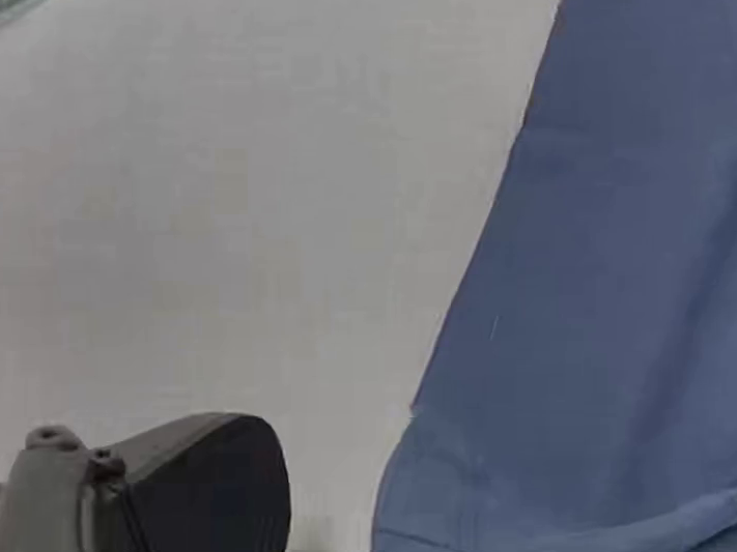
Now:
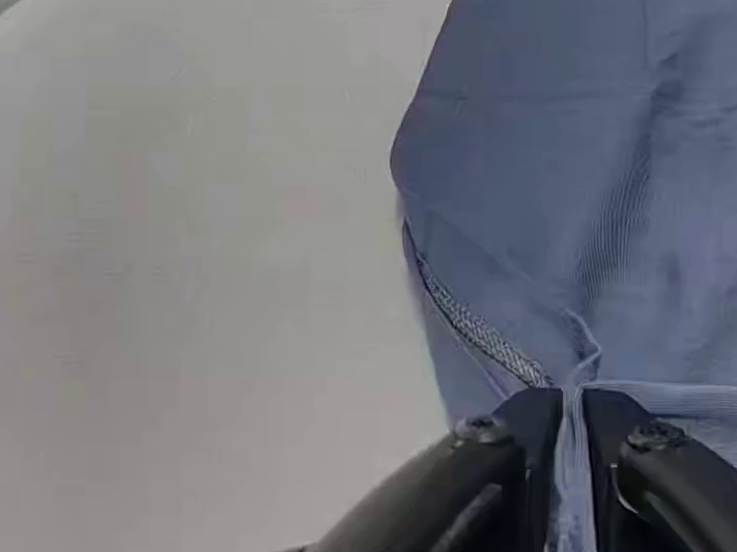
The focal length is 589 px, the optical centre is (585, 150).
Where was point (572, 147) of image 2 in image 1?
[673, 188]
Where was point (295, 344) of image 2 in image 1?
[402, 355]
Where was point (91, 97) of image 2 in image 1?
[175, 79]
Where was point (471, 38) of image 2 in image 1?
[572, 68]
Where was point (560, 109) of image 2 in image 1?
[661, 149]
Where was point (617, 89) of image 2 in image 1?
[714, 135]
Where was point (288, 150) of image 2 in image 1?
[392, 161]
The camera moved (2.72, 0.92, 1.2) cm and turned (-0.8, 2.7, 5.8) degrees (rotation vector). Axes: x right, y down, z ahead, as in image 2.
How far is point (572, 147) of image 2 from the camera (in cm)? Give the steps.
In image 1: (673, 188)
Lens distortion: small
Corrected for the turn = (673, 188) rotated by (0.8, -2.7, -5.8) degrees = (648, 172)
Disparity in x = 648 − 572 = 76 px
Pixels from centre = 648 − 585 = 63 px
Depth = (focal length × move right − pixels from centre × move ahead) / disparity = (589 × 2.72 − 63 × 1.2) / 76 = (1602.08 − 75.6) / 76 = 1526.48 / 76 = 20.1 cm
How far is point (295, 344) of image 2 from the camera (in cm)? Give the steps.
In image 1: (402, 355)
Lens distortion: too large to triangulate
Depth by eye ≈ 15.0 cm
